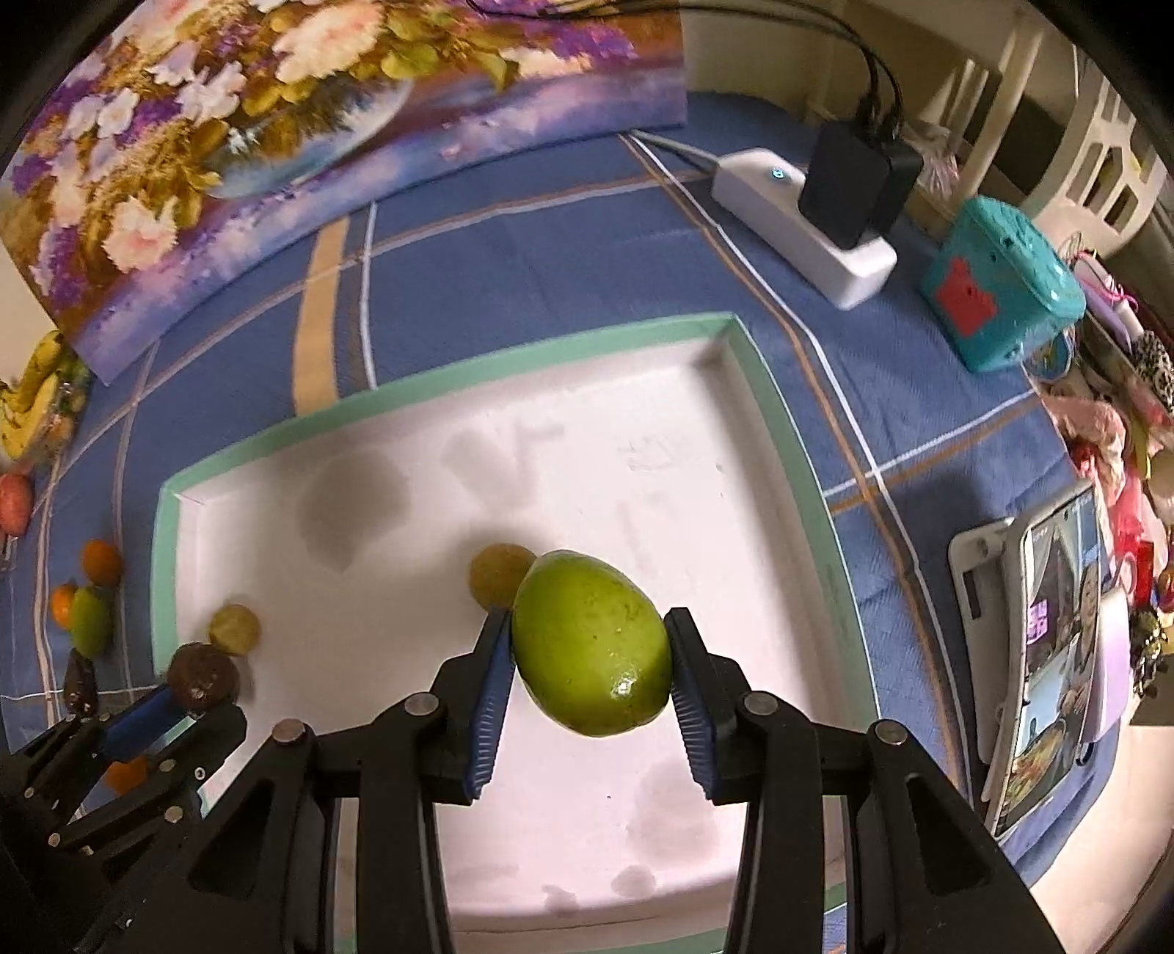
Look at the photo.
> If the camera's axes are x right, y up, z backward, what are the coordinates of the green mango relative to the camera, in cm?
0.2, -2.9, -9.2
